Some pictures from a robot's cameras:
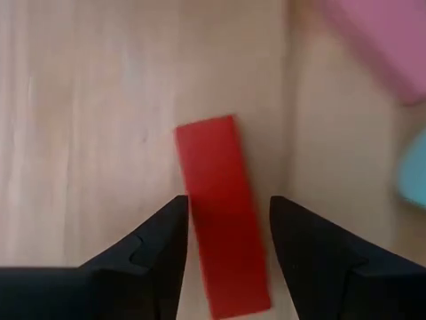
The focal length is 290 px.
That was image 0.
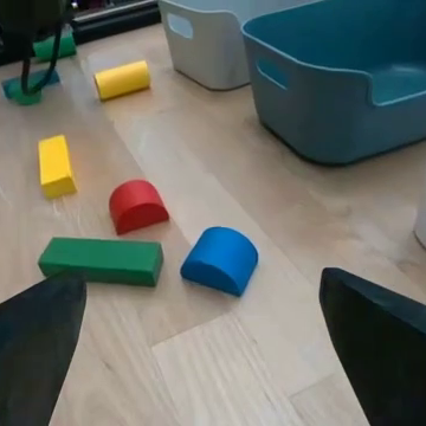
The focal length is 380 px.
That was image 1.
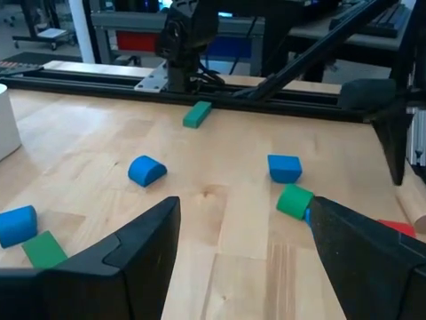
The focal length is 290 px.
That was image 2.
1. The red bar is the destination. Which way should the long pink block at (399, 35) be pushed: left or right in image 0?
left
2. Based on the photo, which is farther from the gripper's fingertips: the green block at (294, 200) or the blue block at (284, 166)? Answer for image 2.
the blue block
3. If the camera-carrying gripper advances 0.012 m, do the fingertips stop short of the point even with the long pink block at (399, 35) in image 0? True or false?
true
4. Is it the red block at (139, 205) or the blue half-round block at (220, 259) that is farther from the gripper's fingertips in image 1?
the red block
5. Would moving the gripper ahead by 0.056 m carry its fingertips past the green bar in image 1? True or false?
false
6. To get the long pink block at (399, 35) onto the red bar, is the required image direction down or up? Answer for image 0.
down
